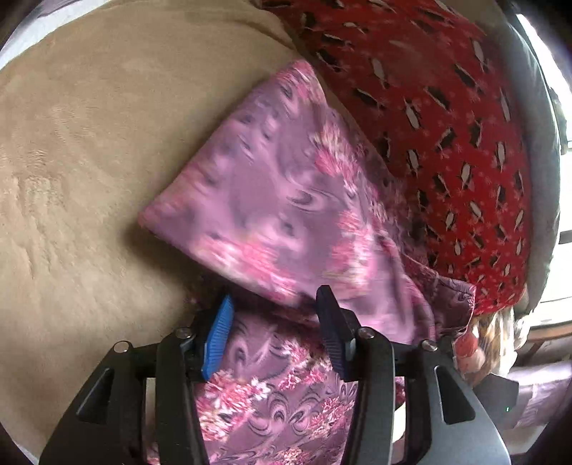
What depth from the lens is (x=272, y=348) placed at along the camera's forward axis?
0.133 m

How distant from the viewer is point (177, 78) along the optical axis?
119mm

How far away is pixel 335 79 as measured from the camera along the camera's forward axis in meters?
0.268

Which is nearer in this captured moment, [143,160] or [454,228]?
[143,160]

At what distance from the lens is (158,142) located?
0.112m

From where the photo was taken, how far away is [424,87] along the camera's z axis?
0.671ft

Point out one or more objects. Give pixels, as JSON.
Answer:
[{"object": "purple-pink floral garment", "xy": [279, 200]}, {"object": "tan blanket", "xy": [89, 143]}, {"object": "bright window", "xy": [566, 191]}]

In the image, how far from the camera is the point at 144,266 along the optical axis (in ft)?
0.343

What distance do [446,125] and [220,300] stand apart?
36.3 centimetres

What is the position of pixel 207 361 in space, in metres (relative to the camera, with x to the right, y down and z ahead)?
(-0.026, 0.047, 0.070)

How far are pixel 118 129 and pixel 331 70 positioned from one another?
306mm

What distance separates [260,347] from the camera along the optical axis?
5.02 inches

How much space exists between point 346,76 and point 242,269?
320mm

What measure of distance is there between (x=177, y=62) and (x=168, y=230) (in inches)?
5.40

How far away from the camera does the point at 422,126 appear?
25.2 cm

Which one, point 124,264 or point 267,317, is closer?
point 124,264

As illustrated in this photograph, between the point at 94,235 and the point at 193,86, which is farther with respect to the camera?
the point at 193,86

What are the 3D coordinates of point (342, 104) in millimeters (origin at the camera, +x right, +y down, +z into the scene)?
(97, -196, 278)
